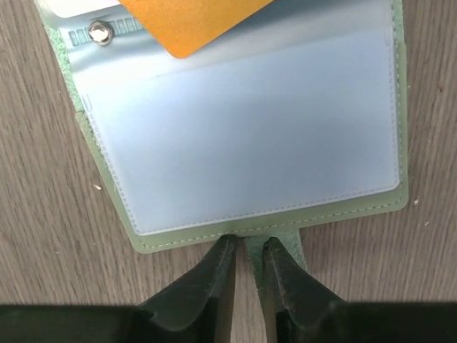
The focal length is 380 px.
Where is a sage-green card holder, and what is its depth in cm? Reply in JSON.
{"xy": [247, 135], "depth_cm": 12.3}
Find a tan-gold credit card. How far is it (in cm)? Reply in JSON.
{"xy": [187, 11], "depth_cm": 9.9}
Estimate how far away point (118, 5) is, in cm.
10.3
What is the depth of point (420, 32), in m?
0.119
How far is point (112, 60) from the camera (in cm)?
11.0
